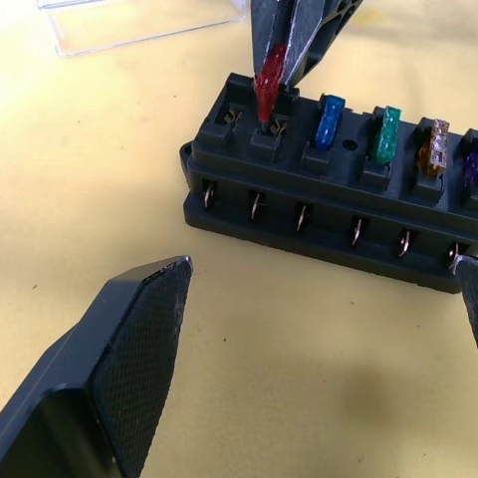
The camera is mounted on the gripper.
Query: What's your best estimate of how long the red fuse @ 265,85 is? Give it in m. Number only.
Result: 0.022
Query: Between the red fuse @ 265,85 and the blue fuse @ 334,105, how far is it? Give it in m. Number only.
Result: 0.024
